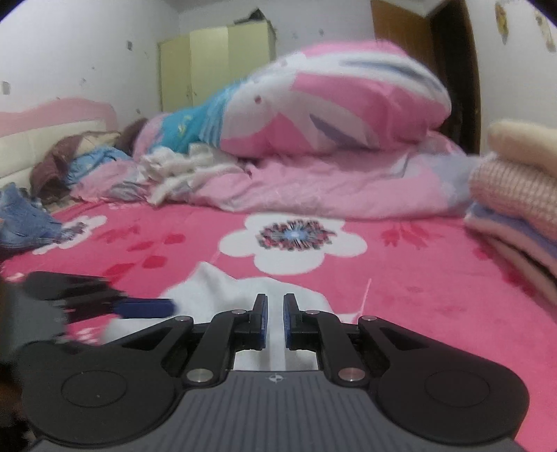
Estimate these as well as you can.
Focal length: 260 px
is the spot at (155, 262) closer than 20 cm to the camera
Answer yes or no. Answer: no
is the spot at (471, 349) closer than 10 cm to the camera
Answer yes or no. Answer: no
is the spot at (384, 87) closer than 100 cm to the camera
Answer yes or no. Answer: yes
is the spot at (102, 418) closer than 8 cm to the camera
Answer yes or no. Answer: yes
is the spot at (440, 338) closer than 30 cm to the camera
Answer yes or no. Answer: yes
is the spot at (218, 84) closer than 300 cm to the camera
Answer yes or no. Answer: yes
